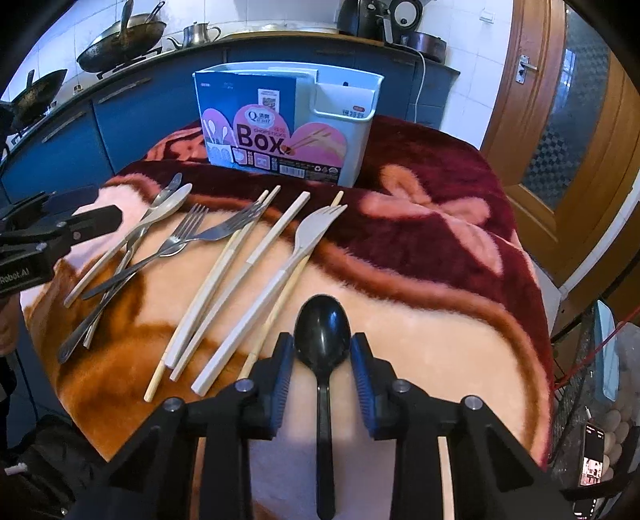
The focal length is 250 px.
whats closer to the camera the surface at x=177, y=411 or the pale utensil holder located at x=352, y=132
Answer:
Closer: the surface at x=177, y=411
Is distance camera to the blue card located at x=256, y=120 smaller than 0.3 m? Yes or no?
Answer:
Yes.
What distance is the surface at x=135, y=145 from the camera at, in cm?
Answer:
Looks like 45 cm.
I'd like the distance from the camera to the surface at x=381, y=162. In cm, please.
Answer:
Looks like 27 cm.
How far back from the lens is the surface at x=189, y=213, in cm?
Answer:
Maybe 19 cm.
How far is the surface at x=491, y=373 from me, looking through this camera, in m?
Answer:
The camera is 0.12 m from the surface at x=491, y=373.
